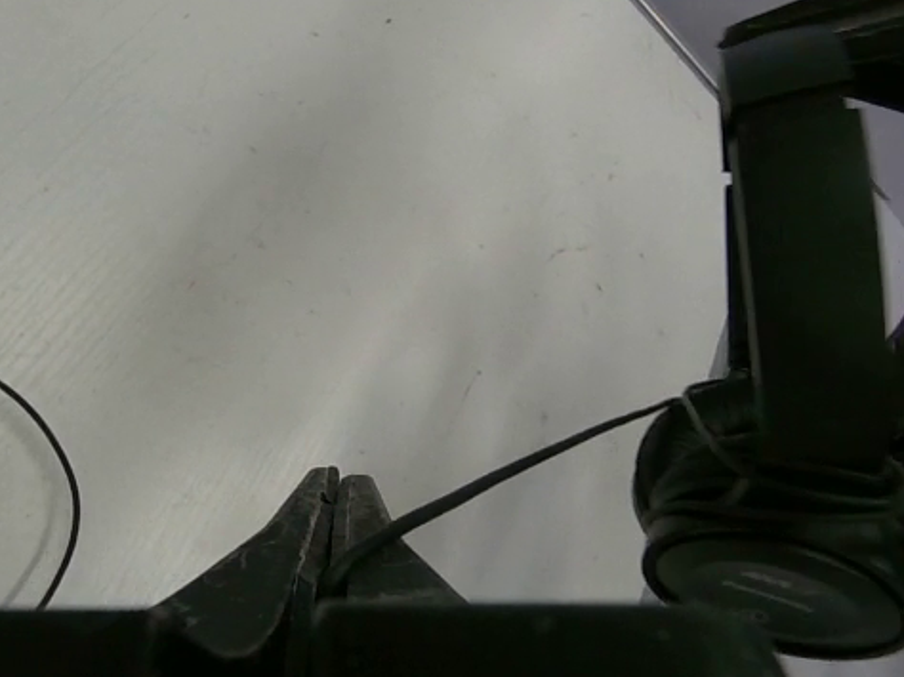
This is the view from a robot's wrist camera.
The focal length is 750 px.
- How far apart sideways are the gripper tips and the earcup located at (x=815, y=552), and in what direction? Answer in mm. Count right as positive.
= 109
- Would you need to slide right to line up with the headphones located at (x=782, y=513)?
= Yes.
- Say the depth of the earcup located at (x=815, y=552). Answer in mm.
= 172
- How far is the headphones located at (x=782, y=513) beyond where the jaws currently end, along the gripper axis? Answer in mm.
= 9
